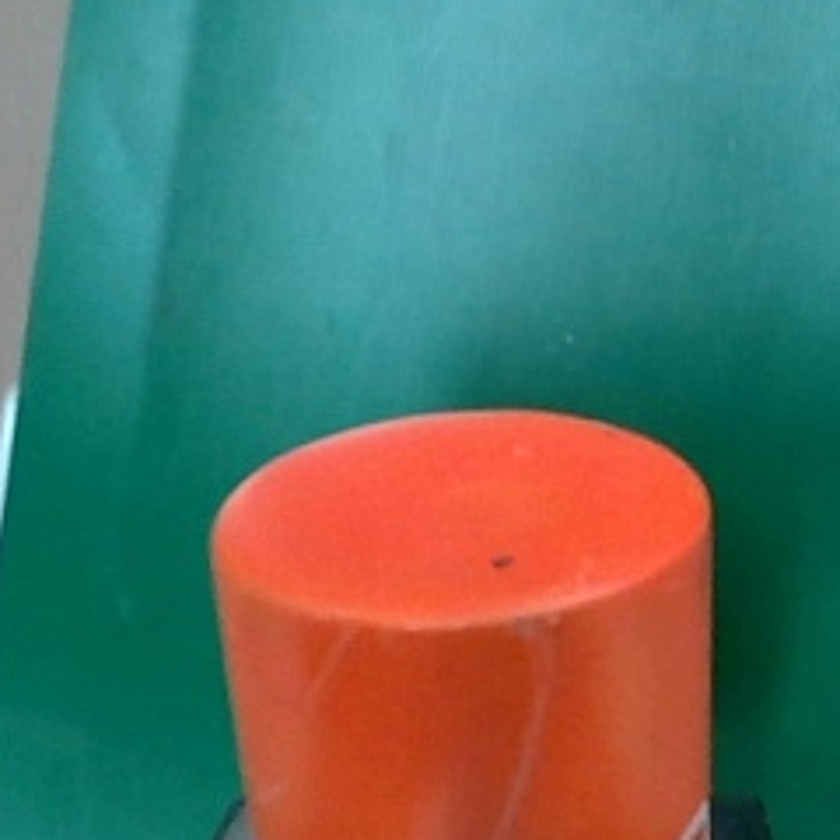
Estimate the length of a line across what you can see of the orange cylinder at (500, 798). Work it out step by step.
Physical span ≈ 4.1 cm
Endpoints: (250, 798), (705, 798)
Span in the image = 705 - 250 = 455 px
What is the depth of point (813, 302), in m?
0.199
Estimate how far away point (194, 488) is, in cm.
20.4
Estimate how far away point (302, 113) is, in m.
0.201
